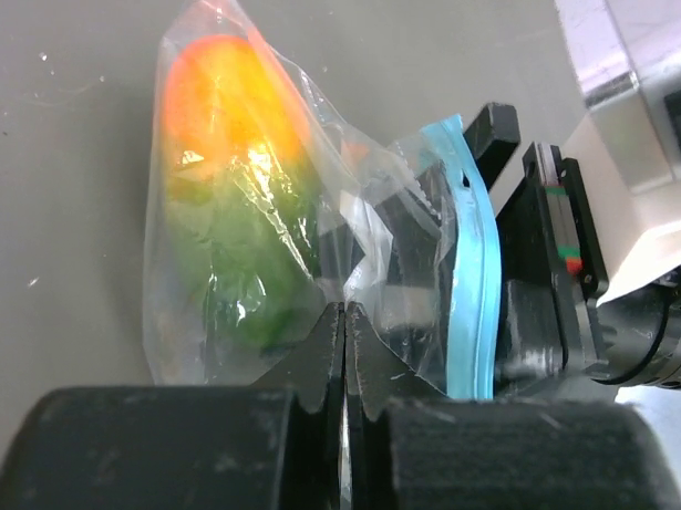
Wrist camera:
Comparing the spot at 103,263 with the spot at 639,87, the nearer to the camera is the spot at 639,87.
The spot at 673,322 has a depth from the camera of 15 cm.
The spot at 59,293 sits 16 cm from the camera.
The depth of the spot at 233,185 is 16 cm.
From where the picture was taken, the spot at 523,367 is about 11 cm away.
From the viewpoint of this photo, the spot at 504,353 is 12 cm away.
The spot at 59,293 lies at a distance from the spot at 504,353 of about 16 cm.
